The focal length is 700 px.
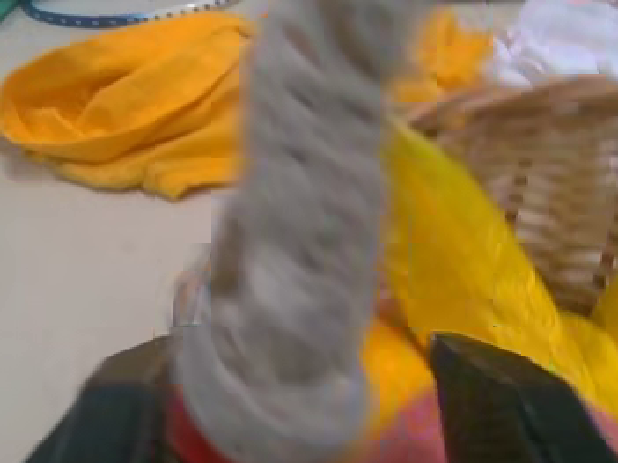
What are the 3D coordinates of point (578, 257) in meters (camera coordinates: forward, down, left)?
(0.253, 0.010, -0.095)

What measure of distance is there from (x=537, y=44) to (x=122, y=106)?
9.66 inches

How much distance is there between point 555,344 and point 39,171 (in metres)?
0.318

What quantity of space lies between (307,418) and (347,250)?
1.8 centimetres

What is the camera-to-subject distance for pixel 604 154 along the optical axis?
245 mm

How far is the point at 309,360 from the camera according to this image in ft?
0.234

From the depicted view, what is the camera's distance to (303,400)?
0.234ft

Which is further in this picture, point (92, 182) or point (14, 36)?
point (14, 36)

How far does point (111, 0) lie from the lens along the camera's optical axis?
0.651 m

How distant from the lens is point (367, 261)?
0.238 ft

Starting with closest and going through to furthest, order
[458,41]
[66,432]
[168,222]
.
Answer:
1. [66,432]
2. [168,222]
3. [458,41]

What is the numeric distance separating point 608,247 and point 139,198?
0.234 metres

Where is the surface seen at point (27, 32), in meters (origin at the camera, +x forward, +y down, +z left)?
(0.584, -0.167, 0.237)

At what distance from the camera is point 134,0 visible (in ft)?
2.120

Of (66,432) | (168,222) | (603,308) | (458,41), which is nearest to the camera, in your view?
(66,432)

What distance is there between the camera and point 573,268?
25.3cm

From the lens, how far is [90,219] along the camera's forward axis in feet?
1.188

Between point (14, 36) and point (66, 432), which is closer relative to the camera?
point (66, 432)

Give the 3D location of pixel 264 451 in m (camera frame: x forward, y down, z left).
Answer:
(0.072, 0.023, 0.005)

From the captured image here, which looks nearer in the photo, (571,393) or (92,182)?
(571,393)

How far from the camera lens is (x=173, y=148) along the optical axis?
0.388 m

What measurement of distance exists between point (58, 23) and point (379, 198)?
58.8 centimetres

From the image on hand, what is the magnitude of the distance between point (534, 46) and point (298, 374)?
40.1cm
